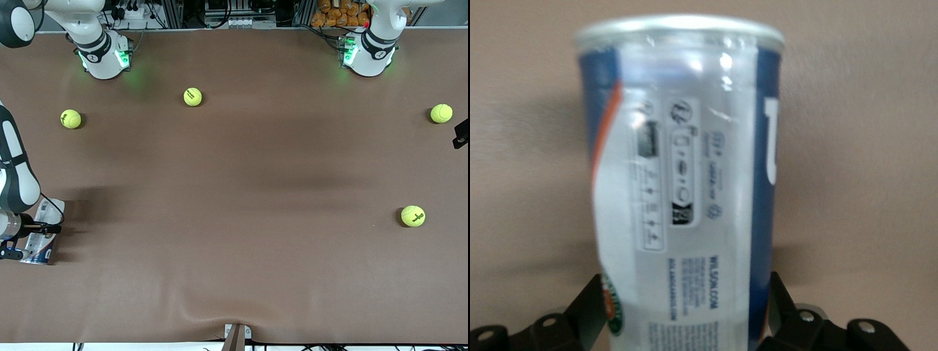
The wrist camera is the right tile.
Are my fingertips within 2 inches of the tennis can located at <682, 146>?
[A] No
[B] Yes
A
